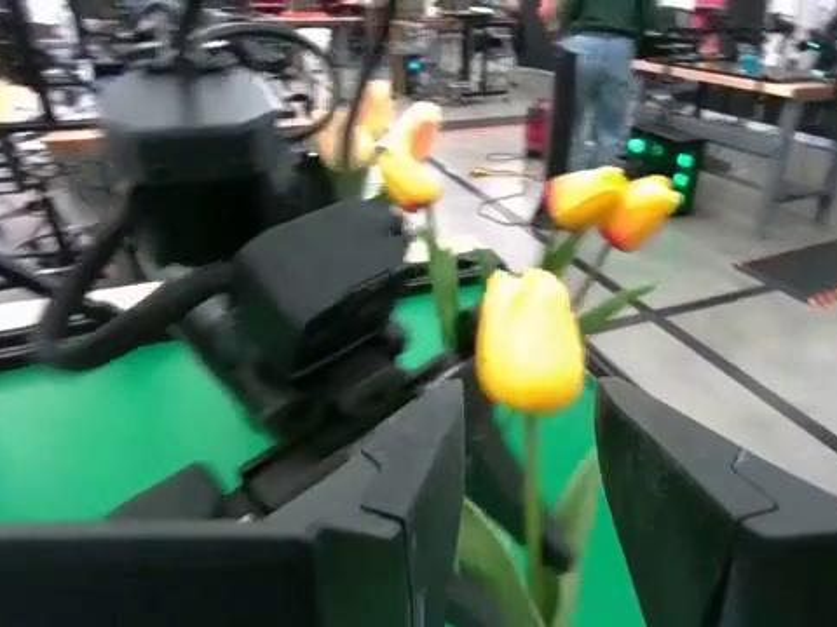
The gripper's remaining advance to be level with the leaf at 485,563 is 4.3 cm.
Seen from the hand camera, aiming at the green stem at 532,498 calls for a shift down.
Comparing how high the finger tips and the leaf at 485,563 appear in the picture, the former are higher.
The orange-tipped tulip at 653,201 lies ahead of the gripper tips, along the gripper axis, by 21.3 cm.
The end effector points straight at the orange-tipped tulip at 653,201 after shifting 8.8 cm to the right and 0.3 cm up.
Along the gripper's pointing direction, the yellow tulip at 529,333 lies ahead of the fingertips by 7.3 cm.
